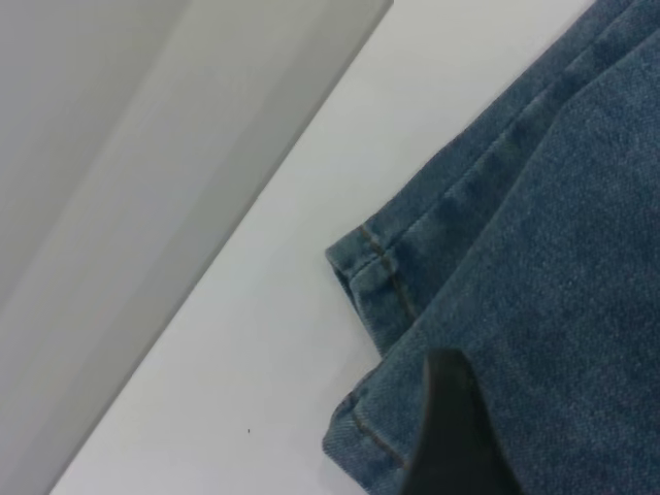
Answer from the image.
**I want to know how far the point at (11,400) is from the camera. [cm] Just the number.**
31.8

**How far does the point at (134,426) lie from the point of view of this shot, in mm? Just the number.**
290

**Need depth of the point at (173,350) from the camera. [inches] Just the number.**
11.4

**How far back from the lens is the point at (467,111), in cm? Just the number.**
24.8

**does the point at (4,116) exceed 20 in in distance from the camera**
nope

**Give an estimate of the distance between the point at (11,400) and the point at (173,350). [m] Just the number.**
0.098

